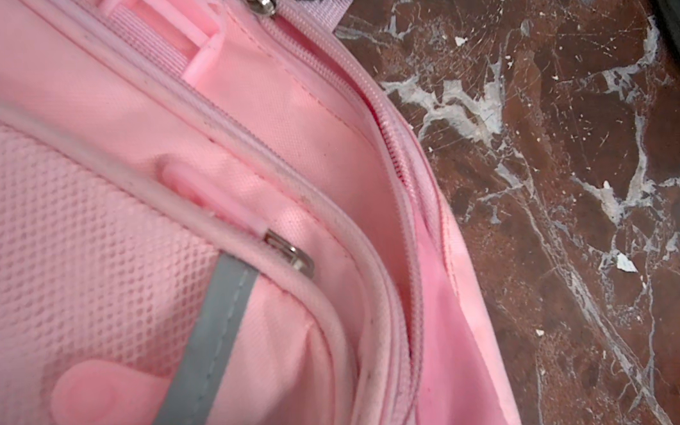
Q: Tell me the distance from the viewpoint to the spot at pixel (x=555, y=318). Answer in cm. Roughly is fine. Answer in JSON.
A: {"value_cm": 21}
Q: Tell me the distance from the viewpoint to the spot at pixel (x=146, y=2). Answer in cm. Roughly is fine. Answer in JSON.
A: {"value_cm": 14}
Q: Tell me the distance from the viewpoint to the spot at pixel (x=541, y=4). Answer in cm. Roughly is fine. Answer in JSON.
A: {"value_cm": 26}
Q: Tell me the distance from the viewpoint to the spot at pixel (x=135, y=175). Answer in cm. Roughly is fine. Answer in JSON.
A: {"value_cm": 11}
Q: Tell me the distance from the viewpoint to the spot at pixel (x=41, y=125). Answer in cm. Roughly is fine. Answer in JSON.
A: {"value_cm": 10}
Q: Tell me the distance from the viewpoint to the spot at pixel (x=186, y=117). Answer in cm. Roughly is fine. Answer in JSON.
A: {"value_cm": 12}
